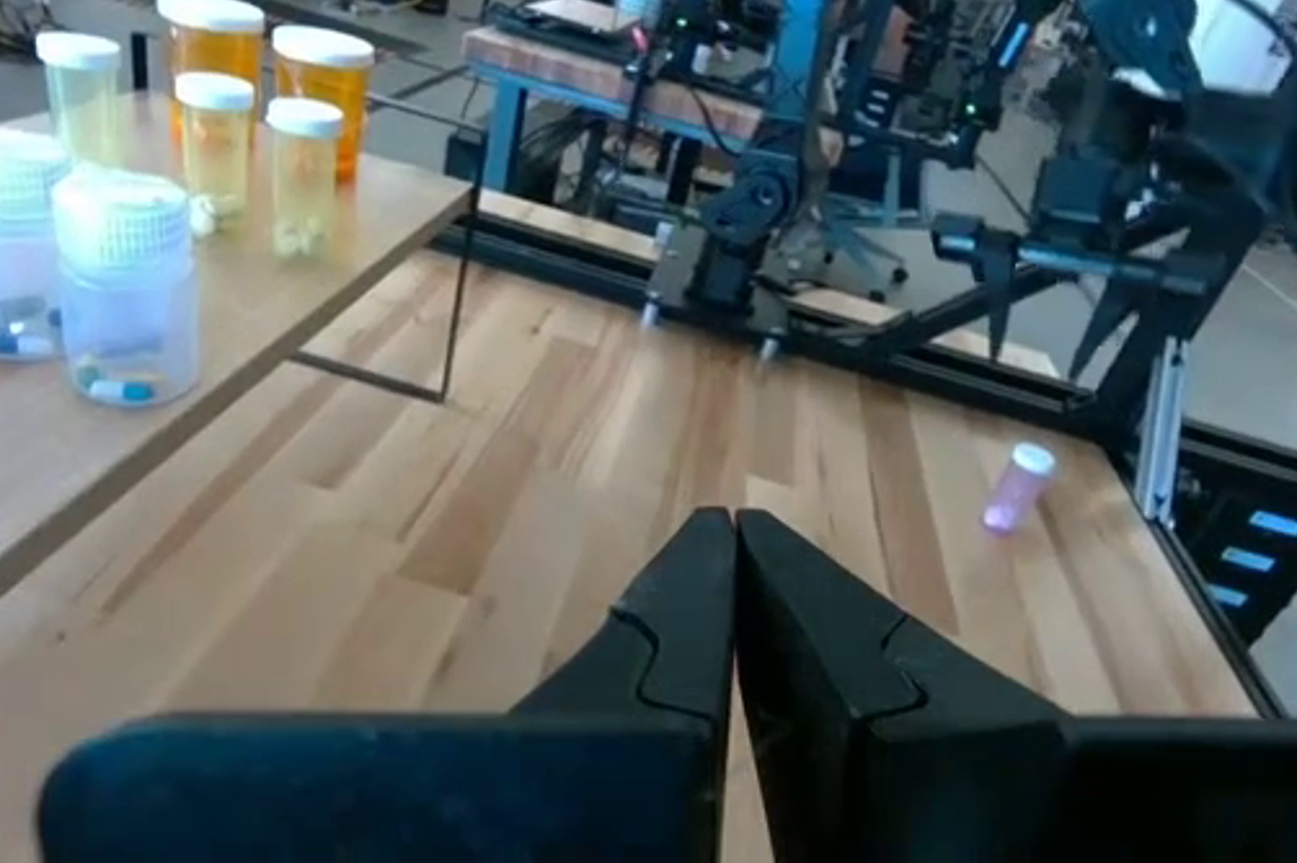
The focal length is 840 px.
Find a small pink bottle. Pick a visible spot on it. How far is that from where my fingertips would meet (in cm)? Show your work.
Where the fingertips would meet: pixel (746, 550), depth ≈ 11.0 cm
Small pink bottle: pixel (1029, 474), depth ≈ 54.9 cm
Ahead = object depth - fingertip depth = 54.9 - 11.0 = 43.9 cm
Right of the fingertips ≈ 22.7 cm
Down from the fingertips ≈ 2.7 cm
Total distance = √(ahead² + right² + down²) = √(43.9² + 22.7² + 2.7²) = 49.5 cm
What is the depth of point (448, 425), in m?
0.520
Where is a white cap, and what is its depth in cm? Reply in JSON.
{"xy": [202, 11], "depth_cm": 39.0}
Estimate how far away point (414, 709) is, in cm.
34.9
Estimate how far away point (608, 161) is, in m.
2.678
